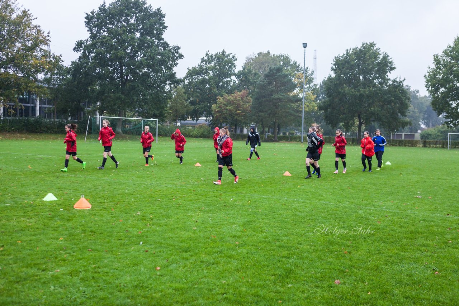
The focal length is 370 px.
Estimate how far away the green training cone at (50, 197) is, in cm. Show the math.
Edge pixels: (42, 200), (57, 198)
Physical size ~ 34.2 cm
Size in pixels = sqrt((57 - 42)**2 + (200 - 198)**2) = 15 px
Distance from the camera = focal length * physical size / size in pixels = 370 * 34.2 / 15 = 843.6 cm
